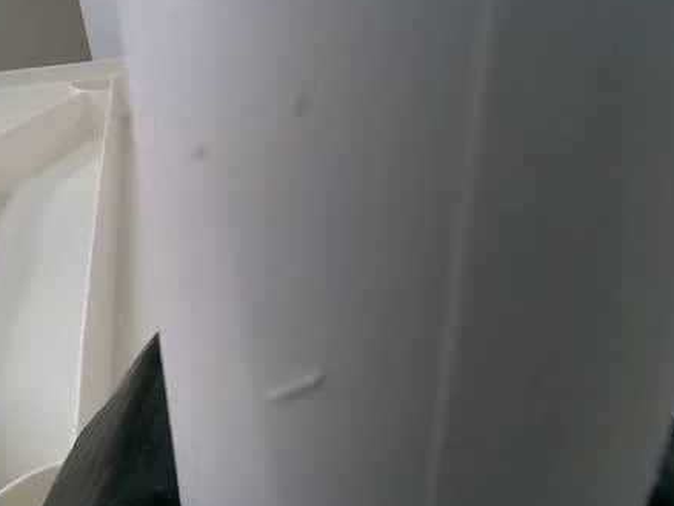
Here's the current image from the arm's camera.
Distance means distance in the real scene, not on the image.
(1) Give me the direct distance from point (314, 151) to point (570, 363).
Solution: 1.2 in
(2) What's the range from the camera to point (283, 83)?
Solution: 1.8 in
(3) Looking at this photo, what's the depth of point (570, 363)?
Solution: 2.2 in
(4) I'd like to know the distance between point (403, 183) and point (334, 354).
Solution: 0.6 in
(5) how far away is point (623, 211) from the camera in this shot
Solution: 2.0 in
